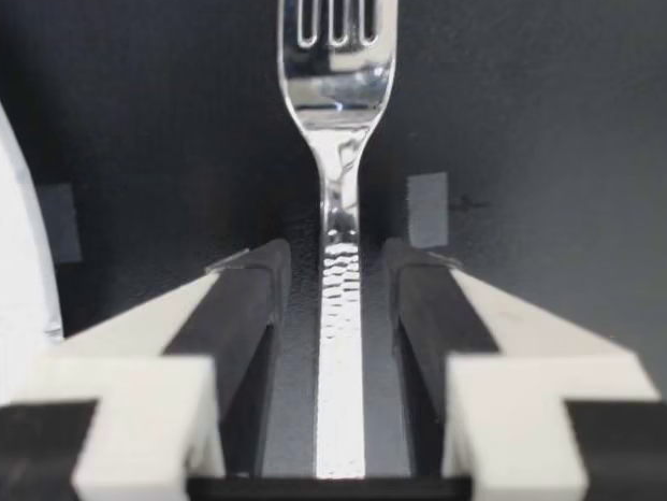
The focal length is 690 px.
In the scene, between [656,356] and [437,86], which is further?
[656,356]

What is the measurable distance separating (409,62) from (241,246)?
0.192 feet

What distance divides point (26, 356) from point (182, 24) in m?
0.084

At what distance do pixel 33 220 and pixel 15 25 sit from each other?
0.041 meters

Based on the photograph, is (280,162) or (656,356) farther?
(656,356)

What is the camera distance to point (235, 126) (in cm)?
15.6

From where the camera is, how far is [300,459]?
0.190 metres

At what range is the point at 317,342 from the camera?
0.175m

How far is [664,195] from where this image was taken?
0.557 feet

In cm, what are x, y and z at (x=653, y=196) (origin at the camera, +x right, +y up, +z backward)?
(7.9, 1.3, -17.0)

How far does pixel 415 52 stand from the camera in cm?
15.4

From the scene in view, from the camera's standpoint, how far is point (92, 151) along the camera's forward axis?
0.156 metres

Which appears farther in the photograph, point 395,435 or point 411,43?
point 395,435

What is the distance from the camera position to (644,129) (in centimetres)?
16.4

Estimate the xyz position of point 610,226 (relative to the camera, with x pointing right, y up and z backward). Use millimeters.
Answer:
(70, 6, -172)

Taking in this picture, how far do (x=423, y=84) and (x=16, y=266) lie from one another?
10.0 cm

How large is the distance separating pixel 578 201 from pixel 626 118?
2.2 cm

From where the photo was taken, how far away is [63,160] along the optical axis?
15.6 cm

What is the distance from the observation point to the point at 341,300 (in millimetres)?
167

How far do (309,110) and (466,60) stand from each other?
3.7 cm

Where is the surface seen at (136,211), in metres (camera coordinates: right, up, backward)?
(-0.046, 0.009, -0.161)
